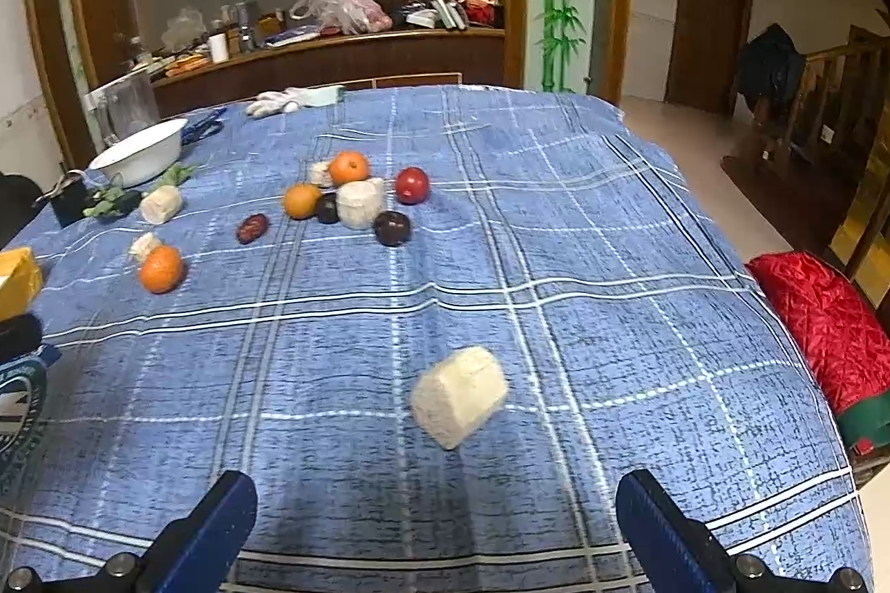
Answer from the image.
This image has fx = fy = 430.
[request] Would the pale chunk at (458, 394) go between two walls 0.026 meters apart? Format: JSON
[reply] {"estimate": false}
[request] How much distance separates the camera from the pale chunk at (458, 394)? [m] A rough figure will do. Format: JSON
[reply] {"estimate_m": 0.17}
